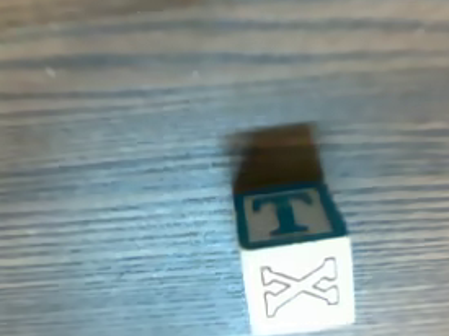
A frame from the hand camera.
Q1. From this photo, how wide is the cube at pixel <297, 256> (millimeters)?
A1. 29mm.

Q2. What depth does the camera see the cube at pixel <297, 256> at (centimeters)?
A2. 14.0cm.

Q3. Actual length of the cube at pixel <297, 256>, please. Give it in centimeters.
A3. 4.1cm.

